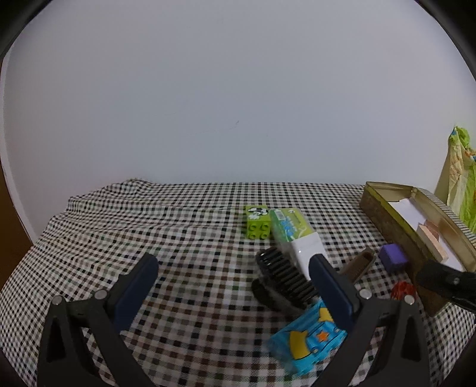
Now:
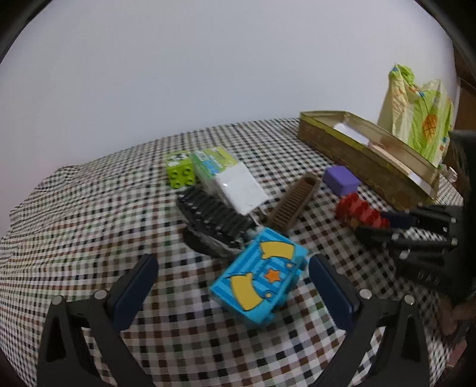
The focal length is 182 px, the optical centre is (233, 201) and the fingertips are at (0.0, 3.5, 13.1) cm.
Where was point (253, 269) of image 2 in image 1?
[309, 328]
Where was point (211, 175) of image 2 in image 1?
[286, 236]
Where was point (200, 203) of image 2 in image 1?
[277, 264]
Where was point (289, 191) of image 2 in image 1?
[349, 264]
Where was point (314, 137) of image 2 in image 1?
[371, 208]
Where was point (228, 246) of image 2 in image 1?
[293, 305]
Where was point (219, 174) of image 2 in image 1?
[295, 240]
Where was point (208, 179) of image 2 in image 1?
[284, 240]
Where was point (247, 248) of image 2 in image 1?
[309, 310]
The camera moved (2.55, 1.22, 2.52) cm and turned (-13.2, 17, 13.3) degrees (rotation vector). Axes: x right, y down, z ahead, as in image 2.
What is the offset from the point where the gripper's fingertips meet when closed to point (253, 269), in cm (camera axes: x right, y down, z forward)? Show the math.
Same point in image 1: (309, 328)
Lens distortion: too large to triangulate
Depth by eye ≈ 10.8 cm
Right of the camera ≈ 1.2 cm
Down from the camera ≈ 4.2 cm
Offset = (right, down, depth) - fingertips = (1.2, 4.2, 10.8) - (0.0, 3.5, 13.1) = (1.2, 0.7, -2.3) cm
Between the fingers? yes
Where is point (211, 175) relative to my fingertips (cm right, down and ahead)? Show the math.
Same point in image 1: (286, 236)
Lens distortion: too large to triangulate
Depth by eye ≈ 18.6 cm
Right of the camera ≈ -2.3 cm
Down from the camera ≈ -2.8 cm
Offset = (right, down, depth) - fingertips = (-2.3, -2.8, 18.6) - (0.0, 3.5, 13.1) = (-2.3, -6.3, 5.5) cm
Between the fingers? no
